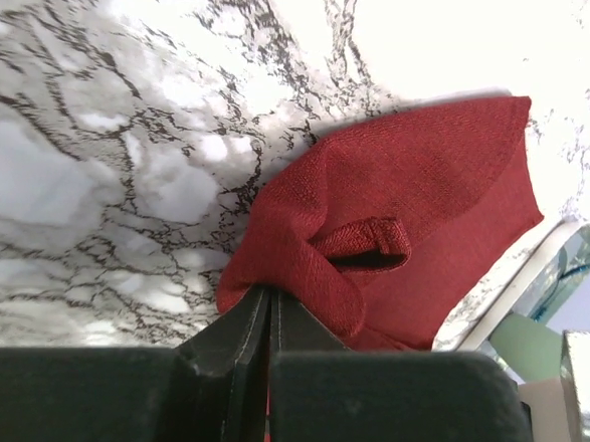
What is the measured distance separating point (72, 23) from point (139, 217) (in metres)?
0.057

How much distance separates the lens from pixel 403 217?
18.9cm

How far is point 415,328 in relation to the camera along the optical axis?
0.299m

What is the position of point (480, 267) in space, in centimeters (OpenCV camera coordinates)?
(14.6, 3.7, 31.0)

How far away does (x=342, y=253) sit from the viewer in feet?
0.493

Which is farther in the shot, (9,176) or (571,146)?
(571,146)

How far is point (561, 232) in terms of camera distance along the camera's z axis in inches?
16.85

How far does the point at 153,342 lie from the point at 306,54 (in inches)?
4.92

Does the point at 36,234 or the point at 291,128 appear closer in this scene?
the point at 36,234

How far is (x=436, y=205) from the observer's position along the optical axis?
0.635 ft

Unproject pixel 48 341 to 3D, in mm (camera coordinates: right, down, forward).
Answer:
(-83, 40, 129)

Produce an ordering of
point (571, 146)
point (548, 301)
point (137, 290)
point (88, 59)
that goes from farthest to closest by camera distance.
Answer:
1. point (548, 301)
2. point (571, 146)
3. point (137, 290)
4. point (88, 59)

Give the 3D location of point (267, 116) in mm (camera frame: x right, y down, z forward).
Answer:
(-9, -35, 133)

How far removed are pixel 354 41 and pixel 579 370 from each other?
5.63 inches

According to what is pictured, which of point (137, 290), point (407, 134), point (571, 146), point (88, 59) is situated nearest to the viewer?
point (88, 59)

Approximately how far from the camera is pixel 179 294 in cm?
15.3

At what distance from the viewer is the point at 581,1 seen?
0.210m

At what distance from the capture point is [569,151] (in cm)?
32.5

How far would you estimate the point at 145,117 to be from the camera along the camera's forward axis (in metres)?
0.109

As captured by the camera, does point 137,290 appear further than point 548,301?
No

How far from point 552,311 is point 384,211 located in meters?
0.688

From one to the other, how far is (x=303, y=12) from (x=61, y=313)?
123 mm
